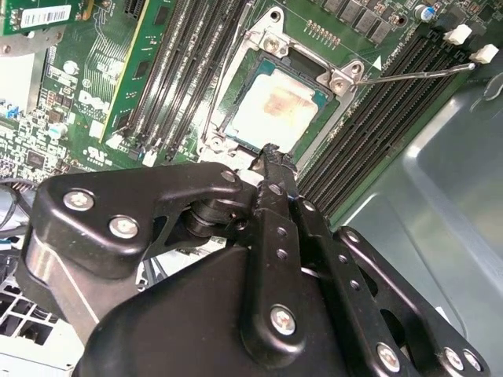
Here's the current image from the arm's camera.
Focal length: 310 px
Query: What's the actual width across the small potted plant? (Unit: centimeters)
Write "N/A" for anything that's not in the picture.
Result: N/A
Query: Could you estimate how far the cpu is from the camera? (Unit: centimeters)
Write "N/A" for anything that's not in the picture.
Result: 19.1
